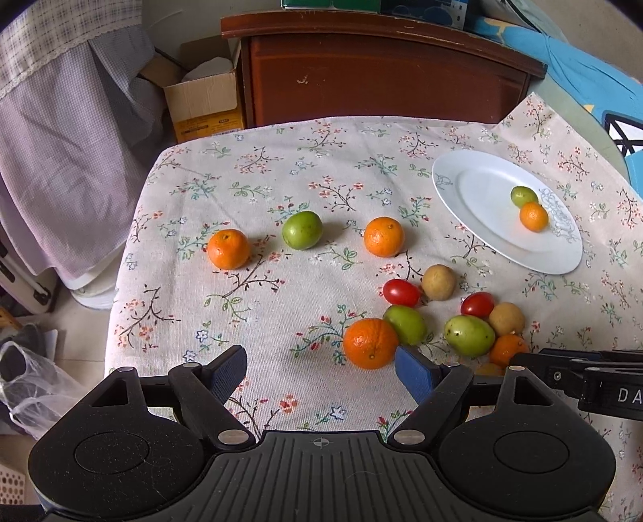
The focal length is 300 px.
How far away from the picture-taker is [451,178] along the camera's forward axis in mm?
300

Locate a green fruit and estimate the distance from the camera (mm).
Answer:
[523,196], 274 mm

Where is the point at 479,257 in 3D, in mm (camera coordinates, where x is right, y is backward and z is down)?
(143, -248, -19)

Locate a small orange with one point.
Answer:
[533, 217]

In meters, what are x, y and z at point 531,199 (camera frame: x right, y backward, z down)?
(0.236, -0.272, -0.088)

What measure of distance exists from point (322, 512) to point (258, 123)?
0.418 meters

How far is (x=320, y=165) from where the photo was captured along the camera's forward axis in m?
0.317

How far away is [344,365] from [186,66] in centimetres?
76.8

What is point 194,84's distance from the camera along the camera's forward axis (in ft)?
1.269

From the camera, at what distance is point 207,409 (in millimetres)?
73

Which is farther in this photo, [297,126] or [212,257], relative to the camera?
[297,126]

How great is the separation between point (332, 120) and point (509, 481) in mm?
418

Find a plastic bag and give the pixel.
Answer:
[28, 386]

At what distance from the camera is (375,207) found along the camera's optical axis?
0.898 ft

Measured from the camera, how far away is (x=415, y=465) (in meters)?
0.049

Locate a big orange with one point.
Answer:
(371, 343)

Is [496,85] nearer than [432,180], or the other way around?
[432,180]

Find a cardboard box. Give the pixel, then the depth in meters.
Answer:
[205,100], 0.412 meters

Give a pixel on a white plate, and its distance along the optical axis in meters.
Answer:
(474, 189), 0.302 meters

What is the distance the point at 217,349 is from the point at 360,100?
1.176 ft

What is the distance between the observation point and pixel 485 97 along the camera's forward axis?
1.195 feet

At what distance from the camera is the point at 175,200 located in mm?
274

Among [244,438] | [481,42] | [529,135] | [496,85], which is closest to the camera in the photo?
[244,438]
